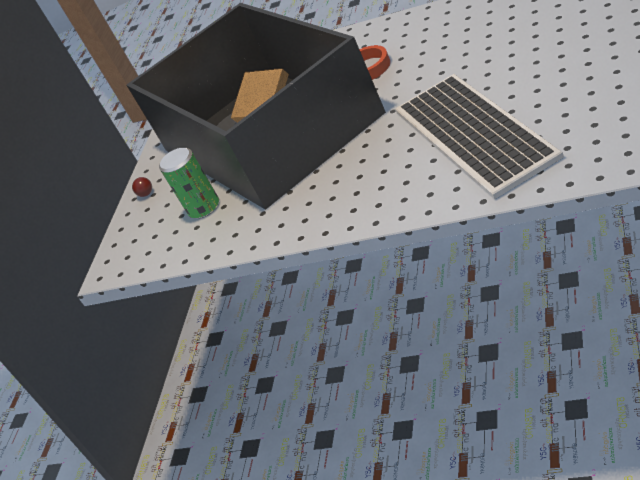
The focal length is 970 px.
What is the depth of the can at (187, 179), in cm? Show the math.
Physical size ≈ 13.3 cm
Edge pixels: (170, 152), (209, 214)
Size in pixels = √((209 - 170)² + (214 - 152)²) = 73 px
Depth = focal length · physical size / size in pixels = 970 · 13.3 / 73 = 176.7 cm
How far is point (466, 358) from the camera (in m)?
2.116
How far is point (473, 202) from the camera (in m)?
1.535
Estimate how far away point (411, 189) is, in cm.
162.0
